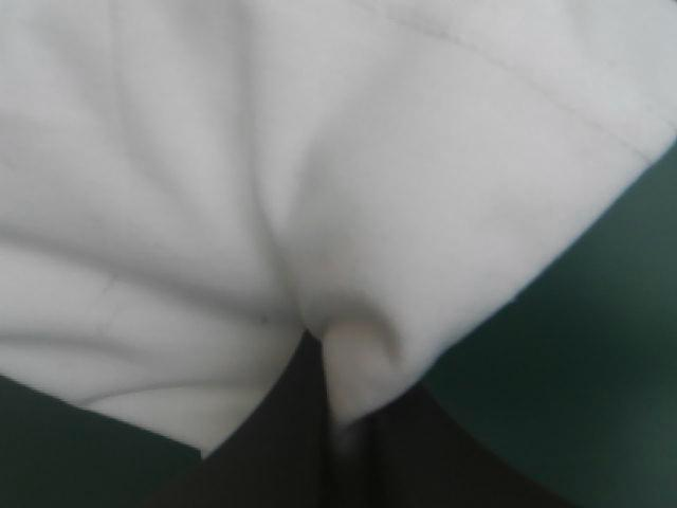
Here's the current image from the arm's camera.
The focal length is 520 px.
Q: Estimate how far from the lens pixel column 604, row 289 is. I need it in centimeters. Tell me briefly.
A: From the viewpoint of this photo, pixel column 604, row 289 is 11.8 cm away.
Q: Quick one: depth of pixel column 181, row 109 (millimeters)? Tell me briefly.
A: In this image, the depth of pixel column 181, row 109 is roughly 118 mm.
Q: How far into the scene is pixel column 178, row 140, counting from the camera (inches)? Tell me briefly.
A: Pixel column 178, row 140 is at a depth of 4.7 in.
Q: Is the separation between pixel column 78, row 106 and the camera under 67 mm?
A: no
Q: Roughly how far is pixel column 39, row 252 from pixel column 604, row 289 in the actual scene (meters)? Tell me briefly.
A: Pixel column 39, row 252 and pixel column 604, row 289 sit about 0.132 m from each other.
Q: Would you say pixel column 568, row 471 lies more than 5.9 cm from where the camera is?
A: yes
